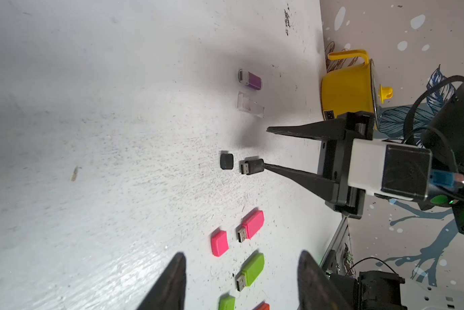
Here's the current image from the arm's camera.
(1) is the black USB drive @ (253, 166) right of your jaws?
Solution: yes
(2) Moving the gripper 36 centimeters ahead, are its fingertips left short of the black cap @ (226, 160)?
Solution: no
(3) Gripper to the right of the black cap @ (226, 160)?
Solution: yes
